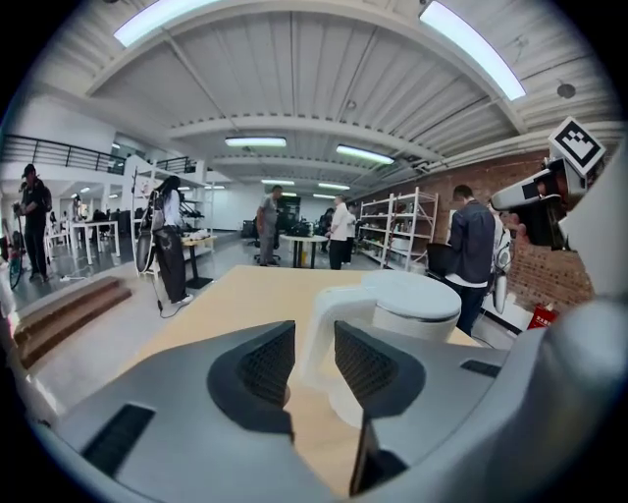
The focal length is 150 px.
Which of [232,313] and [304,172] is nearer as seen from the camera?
[232,313]

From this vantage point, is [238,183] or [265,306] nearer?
[265,306]

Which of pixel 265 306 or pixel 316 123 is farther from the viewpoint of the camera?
pixel 316 123

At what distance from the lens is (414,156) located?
2700 mm

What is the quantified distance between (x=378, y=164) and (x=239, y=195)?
484.5 centimetres

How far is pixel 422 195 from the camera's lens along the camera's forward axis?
2.557 metres

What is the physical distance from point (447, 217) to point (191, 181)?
5391mm

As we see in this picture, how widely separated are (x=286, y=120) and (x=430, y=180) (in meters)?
3.328

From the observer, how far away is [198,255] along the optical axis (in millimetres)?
3231

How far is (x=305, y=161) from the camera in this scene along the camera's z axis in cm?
387.9

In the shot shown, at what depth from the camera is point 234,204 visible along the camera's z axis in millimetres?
5098

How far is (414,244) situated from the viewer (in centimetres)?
313.3

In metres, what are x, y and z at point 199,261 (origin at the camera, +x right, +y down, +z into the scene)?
(-2.651, 0.284, 2.841)

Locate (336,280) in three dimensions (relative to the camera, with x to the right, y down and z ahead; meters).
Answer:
(0.114, 0.184, 0.857)

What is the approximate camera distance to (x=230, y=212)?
5.129 m

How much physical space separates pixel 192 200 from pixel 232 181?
2.418 meters

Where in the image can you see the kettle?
(417, 307)

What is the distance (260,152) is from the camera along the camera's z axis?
3451 mm
